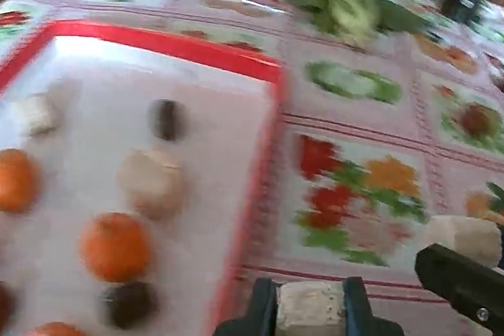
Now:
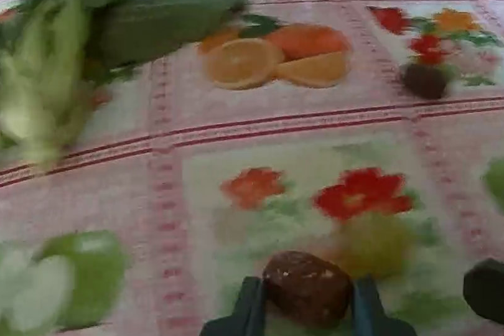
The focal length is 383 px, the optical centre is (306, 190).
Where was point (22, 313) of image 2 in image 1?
[346, 87]
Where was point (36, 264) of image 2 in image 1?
[353, 75]
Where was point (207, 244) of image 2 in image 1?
[429, 98]
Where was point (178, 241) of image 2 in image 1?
[418, 93]
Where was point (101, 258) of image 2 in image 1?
[386, 85]
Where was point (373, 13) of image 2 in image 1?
[486, 55]
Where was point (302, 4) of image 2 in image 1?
[454, 38]
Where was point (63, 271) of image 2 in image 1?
[368, 82]
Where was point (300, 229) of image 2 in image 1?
[460, 109]
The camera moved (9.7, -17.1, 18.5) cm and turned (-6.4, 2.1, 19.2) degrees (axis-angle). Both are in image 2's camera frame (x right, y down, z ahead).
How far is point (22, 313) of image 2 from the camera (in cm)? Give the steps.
Match in image 1: (346, 87)
Lens distortion: too large to triangulate
Estimated depth ≈ 11.3 cm
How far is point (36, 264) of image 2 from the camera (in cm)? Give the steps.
Match in image 1: (353, 75)
Lens distortion: too large to triangulate
Estimated depth ≈ 12.5 cm
